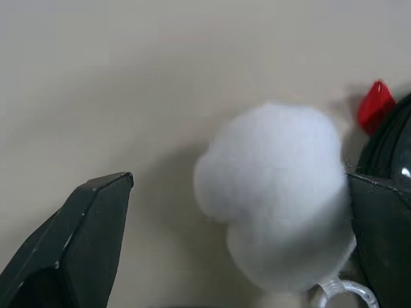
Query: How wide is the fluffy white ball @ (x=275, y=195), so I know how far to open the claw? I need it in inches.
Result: 1.8 inches.
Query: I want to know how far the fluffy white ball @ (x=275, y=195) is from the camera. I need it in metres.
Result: 0.089 metres.
